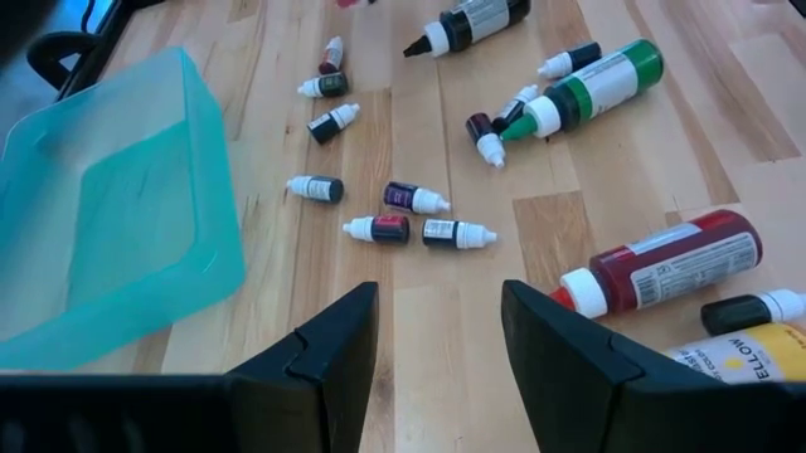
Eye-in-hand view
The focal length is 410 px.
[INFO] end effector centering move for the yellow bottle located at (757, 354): right by 148 mm / down by 59 mm
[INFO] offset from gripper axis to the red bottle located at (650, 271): right by 117 mm / down by 37 mm
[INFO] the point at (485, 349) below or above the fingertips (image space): below
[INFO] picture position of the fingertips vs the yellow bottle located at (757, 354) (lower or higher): higher
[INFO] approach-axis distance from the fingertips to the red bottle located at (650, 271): 95 mm
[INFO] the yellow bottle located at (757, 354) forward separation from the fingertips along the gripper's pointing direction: 55 mm
